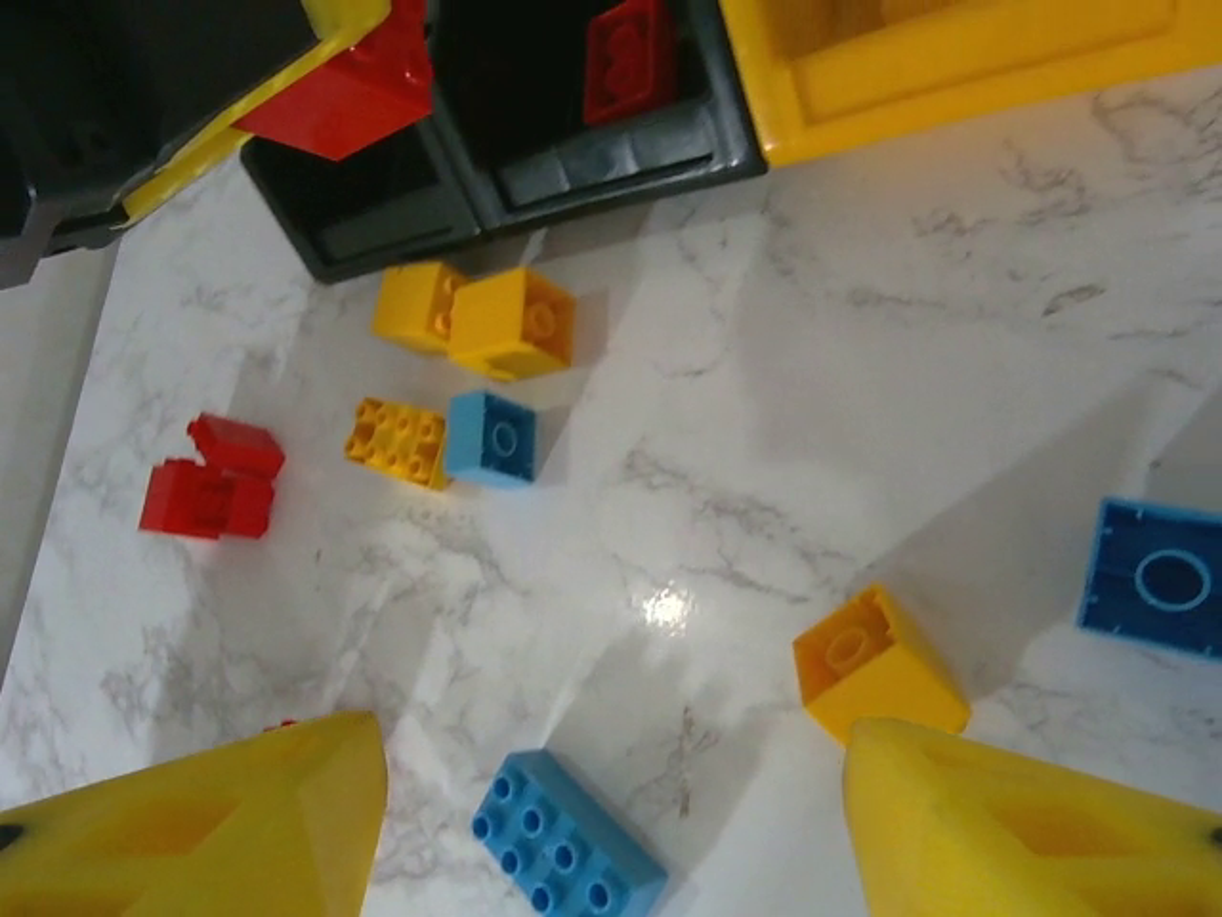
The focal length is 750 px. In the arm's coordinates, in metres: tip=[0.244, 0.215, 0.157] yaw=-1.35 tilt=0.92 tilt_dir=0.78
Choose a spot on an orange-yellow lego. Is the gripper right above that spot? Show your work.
Orange-yellow lego: at (879, 660)
Going straight down, the gripper lands at: (916, 727)
Gap right in the image ≈ 0.001 m
Gap up in the image ≈ 0.017 m
Image right, in the arm's axes = (cos(yaw), sin(yaw)) = (cos(-1.35), sin(-1.35)) = (0.219, -0.976)
Image up, in the arm's axes = (-sin(yaw), cos(yaw)) = (0.976, 0.219)
Move = gap right · image right + gap up · image up = 0.001 · (0.219, -0.976) + 0.017 · (0.976, 0.219) = (0.017, 0.003) m
Goal = tip + move = (0.244, 0.215) + (0.017, 0.003) = (0.261, 0.218) m
Distance to move = √(0.017² + 0.003²) = 0.017 m
Lined up (within 0.02 m)? 0.017 < 0.02, so yes
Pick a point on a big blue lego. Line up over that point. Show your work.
Big blue lego: at (1156, 574)
Going straight down, the gripper lands at: (916, 727)
Gap right in the image ≈ 0.060 m
Gap up in the image ≈ 0.035 m
Image right, in the arm's axes = (cos(yaw), sin(yaw)) = (cos(-1.35), sin(-1.35)) = (0.219, -0.976)
Image up, in the arm's axes = (-sin(yaw), cos(yaw)) = (0.976, 0.219)
Move = gap right · image right + gap up · image up = 0.060 · (0.219, -0.976) + 0.035 · (0.976, 0.219) = (0.047, -0.051) m
Goal = tip + move = (0.244, 0.215) + (0.047, -0.051) = (0.291, 0.164) m
Distance to move = √(0.047² + (-0.051)²) = 0.069 m
Lined up before the move (within 0.02 m)? 0.069 ≥ 0.02, so no
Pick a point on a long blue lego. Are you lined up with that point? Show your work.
Long blue lego: at (568, 837)
Going straight down, the gripper lands at: (916, 727)
Gap right in the image ≈ -0.105 m
Gap up in the image ≈ -0.034 m
Image right, in the arm's axes = (cos(yaw), sin(yaw)) = (cos(-1.35), sin(-1.35)) = (0.219, -0.976)
Image up, in the arm's axes = (-sin(yaw), cos(yaw)) = (0.976, 0.219)
Move = gap right · image right + gap up · image up = -0.105 · (0.219, -0.976) + (-0.034) · (0.976, 0.219) = (-0.056, 0.095) m
Goal = tip + move = (0.244, 0.215) + (-0.056, 0.095) = (0.188, 0.310) m
Distance to move = √((-0.056)² + 0.095²) = 0.110 m
Lined up (within 0.02 m)? 0.110 ≥ 0.02, so no
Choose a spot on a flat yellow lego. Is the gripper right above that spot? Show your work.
Flat yellow lego: at (400, 442)
Going straight down, the gripper lands at: (916, 727)
Gap right in the image ≈ -0.198 m
Gap up in the image ≈ 0.115 m
Image right, in the arm's axes = (cos(yaw), sin(yaw)) = (cos(-1.35), sin(-1.35)) = (0.219, -0.976)
Image up, in the arm's axes = (-sin(yaw), cos(yaw)) = (0.976, 0.219)
Move = gap right · image right + gap up · image up = -0.198 · (0.219, -0.976) + 0.115 · (0.976, 0.219) = (0.069, 0.218) m
Goal = tip + move = (0.244, 0.215) + (0.069, 0.218) = (0.313, 0.433) m
Distance to move = √(0.069² + 0.218²) = 0.229 m
Lined up (within 0.02 m)? 0.229 ≥ 0.02, so no
